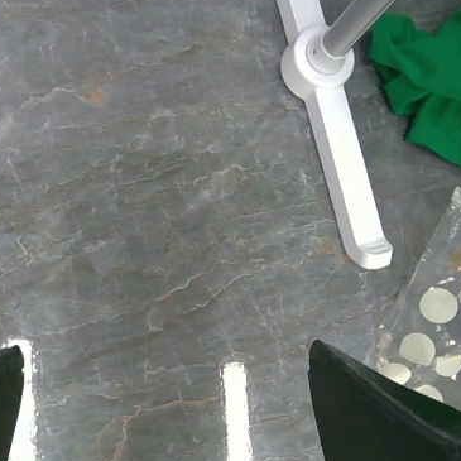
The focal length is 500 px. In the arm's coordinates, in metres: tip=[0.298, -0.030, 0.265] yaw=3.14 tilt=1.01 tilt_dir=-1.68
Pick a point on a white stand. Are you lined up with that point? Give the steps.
White stand: at (318, 59)
Where the gripper would land, going straight down: (115, 357)
Error right in the image ≈ 0.163 m
Error up in the image ≈ 0.245 m
Image right, in the arm's axes = (cos(yaw), sin(yaw)) = (cos(3.14), sin(3.14)) = (-1.000, 0.002)
Image up, in the arm's axes = (-sin(yaw), cos(yaw)) = (-0.002, -1.000)
Move = error right * image right + error up * image up = 0.163 * (-1.000, 0.002) + 0.245 * (-0.002, -1.000) = (-0.163, -0.245) m
New position = tip + move = (0.298, -0.030) + (-0.163, -0.245) = (0.135, -0.275) m
Length of the move = sqrt((-0.163)^2 + (-0.245)^2) = 0.294 m
Lined up (within 0.02 m)? 0.294 >= 0.02, so no
